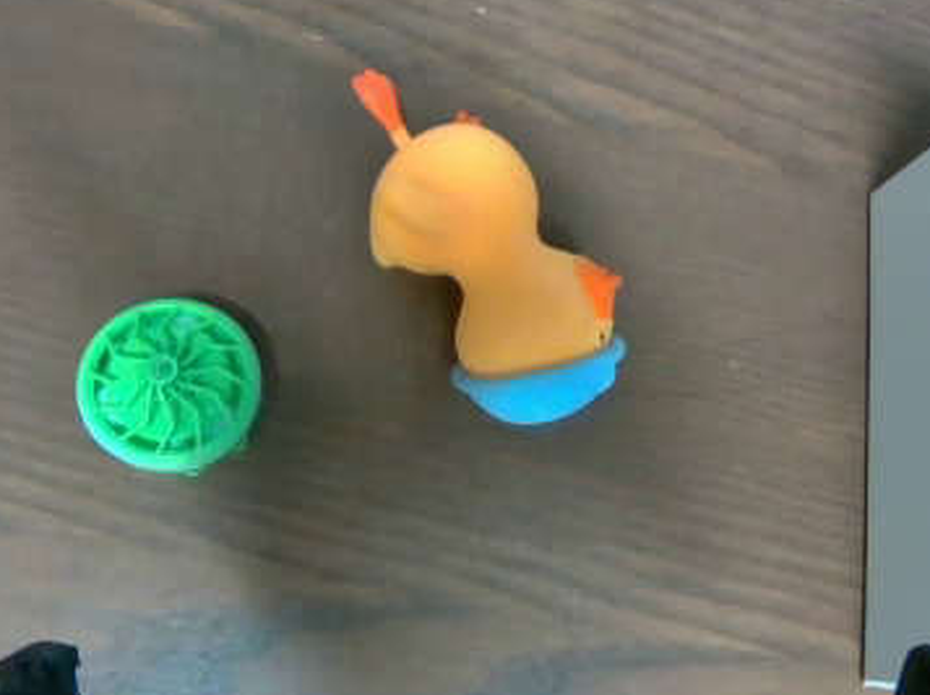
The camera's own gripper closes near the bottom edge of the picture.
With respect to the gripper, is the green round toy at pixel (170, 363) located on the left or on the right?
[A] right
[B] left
[B]
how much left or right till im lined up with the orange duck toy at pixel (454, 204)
Left by 5 millimeters.
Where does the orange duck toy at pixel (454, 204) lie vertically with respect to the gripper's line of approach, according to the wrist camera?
Up by 12 millimeters.
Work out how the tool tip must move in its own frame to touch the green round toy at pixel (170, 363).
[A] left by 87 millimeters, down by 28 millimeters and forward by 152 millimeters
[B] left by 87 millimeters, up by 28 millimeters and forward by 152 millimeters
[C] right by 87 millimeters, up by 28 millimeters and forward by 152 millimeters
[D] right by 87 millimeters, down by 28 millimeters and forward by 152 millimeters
[A]
